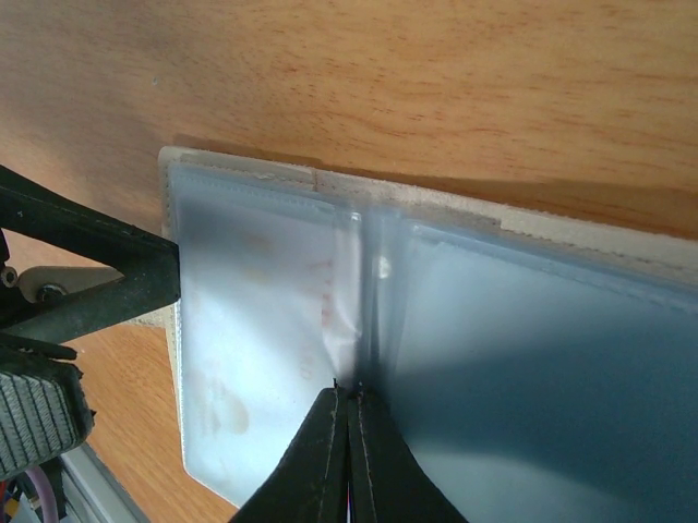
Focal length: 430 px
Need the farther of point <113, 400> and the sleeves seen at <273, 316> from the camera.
point <113, 400>
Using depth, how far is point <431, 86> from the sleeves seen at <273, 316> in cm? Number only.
6.1
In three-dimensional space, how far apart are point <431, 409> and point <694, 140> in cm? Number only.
6.0
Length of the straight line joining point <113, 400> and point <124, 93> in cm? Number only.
14.3
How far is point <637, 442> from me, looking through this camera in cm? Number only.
6.3
